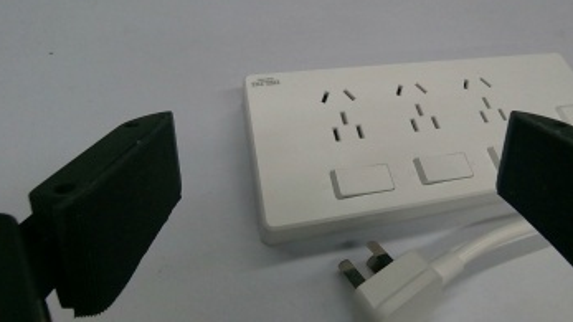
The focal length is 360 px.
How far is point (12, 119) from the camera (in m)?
0.19
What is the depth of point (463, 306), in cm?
17.1
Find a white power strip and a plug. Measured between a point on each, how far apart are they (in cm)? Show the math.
White power strip: pixel (377, 136), depth ≈ 18.5 cm
Plug: pixel (397, 296), depth ≈ 13.6 cm
Offset across the image ≈ 6.0 cm
Depth offset = 18.5 - 13.6 = 4.9 cm
Straight-line distance = √(offset across the image² + depth offset²) = √(6.0² + 4.9²) = 7.7 cm
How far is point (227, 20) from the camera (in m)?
0.25
